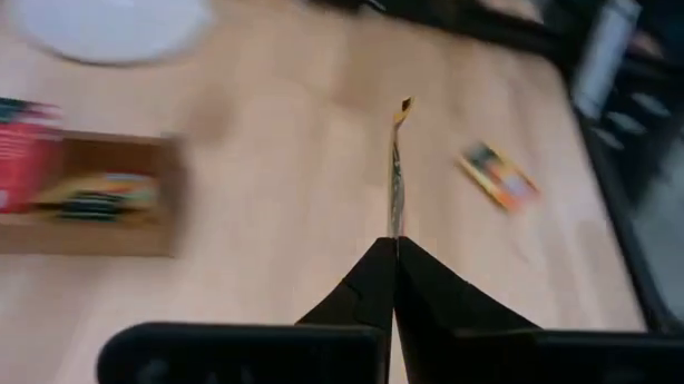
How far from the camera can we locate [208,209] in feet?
1.016

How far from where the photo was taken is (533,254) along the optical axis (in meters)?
0.351

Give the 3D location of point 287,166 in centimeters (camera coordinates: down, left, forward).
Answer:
(-2.5, 5.2, 35.1)

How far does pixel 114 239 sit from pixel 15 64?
240 mm

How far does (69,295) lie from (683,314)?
1.633 ft

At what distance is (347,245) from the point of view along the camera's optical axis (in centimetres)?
31.7

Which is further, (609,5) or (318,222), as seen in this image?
(609,5)

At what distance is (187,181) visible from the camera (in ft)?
1.050

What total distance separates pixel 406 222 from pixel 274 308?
0.144 meters

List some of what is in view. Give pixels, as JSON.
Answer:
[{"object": "sachet", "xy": [398, 166]}]

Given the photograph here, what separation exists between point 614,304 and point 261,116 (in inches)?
15.65

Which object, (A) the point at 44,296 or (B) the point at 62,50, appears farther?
(B) the point at 62,50

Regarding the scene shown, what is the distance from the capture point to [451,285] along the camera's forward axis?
0.074 metres

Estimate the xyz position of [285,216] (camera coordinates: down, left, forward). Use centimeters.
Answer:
(2.2, 4.9, 32.1)

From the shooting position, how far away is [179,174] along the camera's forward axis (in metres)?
0.308

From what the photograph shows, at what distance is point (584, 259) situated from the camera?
36.1 centimetres

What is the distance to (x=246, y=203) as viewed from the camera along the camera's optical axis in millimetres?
320
